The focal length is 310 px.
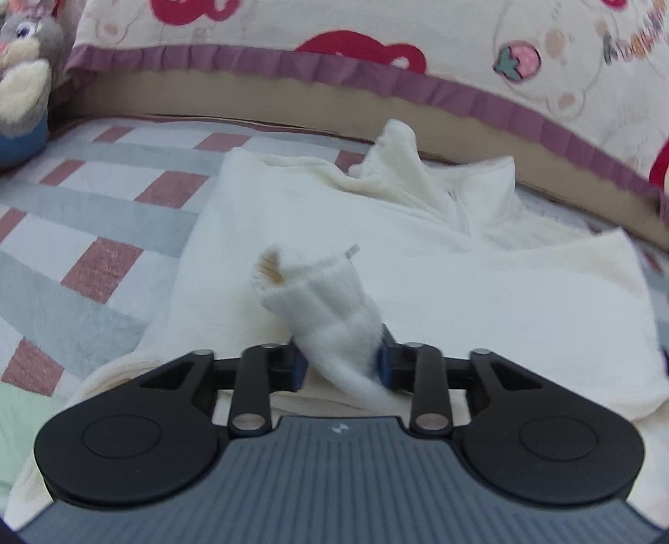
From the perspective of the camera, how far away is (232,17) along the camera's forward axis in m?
0.358

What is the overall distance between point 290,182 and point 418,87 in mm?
255

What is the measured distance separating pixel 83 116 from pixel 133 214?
1.727 feet

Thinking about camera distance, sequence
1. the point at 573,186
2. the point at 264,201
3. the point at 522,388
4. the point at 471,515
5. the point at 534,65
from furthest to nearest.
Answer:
the point at 573,186
the point at 534,65
the point at 264,201
the point at 522,388
the point at 471,515

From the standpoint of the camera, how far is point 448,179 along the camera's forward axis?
34.6cm

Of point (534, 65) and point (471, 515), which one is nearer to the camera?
point (471, 515)

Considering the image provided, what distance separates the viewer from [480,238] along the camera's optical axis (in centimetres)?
28.9

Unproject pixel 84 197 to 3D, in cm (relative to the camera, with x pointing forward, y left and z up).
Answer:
(28.9, 30.8, 7.9)

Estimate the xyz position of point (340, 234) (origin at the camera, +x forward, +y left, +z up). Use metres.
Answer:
(0.258, -0.003, 0.023)

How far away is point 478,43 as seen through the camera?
331 millimetres

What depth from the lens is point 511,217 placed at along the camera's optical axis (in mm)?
323

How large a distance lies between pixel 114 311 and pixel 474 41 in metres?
0.517

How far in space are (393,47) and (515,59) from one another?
18.0cm

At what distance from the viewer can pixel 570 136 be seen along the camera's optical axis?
373 millimetres

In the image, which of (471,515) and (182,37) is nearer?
(471,515)

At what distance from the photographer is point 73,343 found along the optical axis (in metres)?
0.166

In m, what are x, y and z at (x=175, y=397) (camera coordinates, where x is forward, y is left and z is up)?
(0.065, 0.039, -0.033)

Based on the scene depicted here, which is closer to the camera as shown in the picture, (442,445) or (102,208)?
(442,445)

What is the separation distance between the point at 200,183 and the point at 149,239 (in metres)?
0.102

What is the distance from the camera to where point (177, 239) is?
0.260 m

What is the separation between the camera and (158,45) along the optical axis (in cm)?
39.2

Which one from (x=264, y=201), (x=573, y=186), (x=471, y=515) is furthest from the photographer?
(x=573, y=186)

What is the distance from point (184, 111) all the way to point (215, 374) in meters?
0.551
